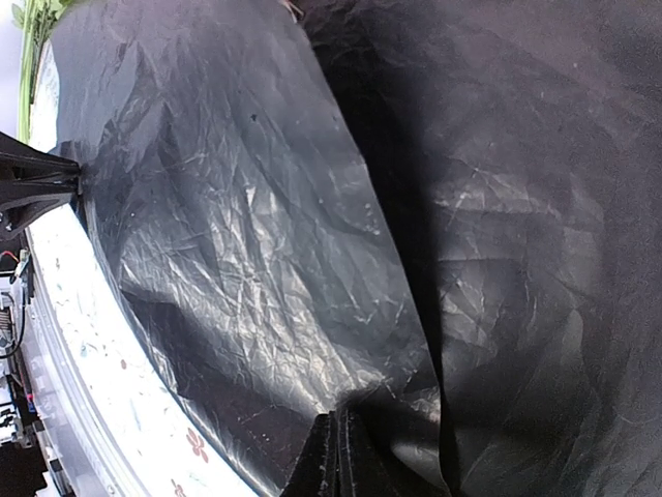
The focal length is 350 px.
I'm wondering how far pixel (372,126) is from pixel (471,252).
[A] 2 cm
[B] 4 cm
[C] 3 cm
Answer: B
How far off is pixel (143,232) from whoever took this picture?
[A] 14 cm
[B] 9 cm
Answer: A
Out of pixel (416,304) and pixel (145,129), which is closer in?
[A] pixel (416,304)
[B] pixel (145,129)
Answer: A
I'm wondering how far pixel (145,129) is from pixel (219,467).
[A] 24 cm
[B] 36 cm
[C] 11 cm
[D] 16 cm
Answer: D
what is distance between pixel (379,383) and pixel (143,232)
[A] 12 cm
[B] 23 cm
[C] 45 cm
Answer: A
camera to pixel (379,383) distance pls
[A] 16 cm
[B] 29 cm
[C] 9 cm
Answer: C
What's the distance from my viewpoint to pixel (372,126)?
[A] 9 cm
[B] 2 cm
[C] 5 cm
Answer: A
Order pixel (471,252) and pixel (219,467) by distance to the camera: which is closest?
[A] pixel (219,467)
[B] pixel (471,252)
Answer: B
